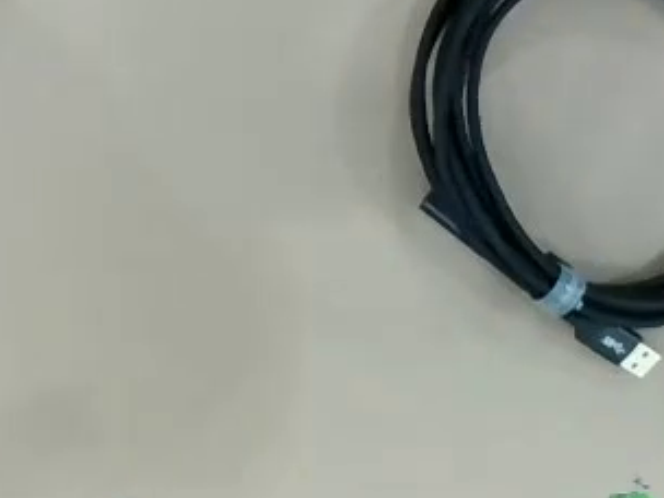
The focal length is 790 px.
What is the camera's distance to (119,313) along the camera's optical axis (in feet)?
0.895

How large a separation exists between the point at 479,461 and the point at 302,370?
75 mm

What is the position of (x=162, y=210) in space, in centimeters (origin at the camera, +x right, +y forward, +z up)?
(-5.9, 27.3, 1.4)

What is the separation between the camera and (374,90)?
27.6cm

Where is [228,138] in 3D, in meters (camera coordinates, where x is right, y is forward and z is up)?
(-0.036, 0.273, 0.039)

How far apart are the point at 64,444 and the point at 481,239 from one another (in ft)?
0.547

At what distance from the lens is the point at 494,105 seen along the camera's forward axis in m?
0.279

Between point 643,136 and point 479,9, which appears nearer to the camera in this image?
point 479,9

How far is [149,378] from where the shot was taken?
0.275m

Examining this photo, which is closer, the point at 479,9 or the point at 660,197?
the point at 479,9

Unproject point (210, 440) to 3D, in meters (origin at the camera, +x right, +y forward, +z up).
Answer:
(-0.044, 0.277, -0.068)

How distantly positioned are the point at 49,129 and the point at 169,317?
8.0cm

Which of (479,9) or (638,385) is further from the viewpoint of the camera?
(638,385)

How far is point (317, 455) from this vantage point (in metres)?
0.279

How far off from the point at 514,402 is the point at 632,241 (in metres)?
0.076

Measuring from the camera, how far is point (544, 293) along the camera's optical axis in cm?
26.6

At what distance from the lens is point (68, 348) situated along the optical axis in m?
0.272

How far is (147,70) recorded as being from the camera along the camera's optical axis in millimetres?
271

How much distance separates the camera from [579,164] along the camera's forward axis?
281 millimetres

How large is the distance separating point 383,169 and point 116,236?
0.096 metres

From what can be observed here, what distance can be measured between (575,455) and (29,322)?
8.27 inches
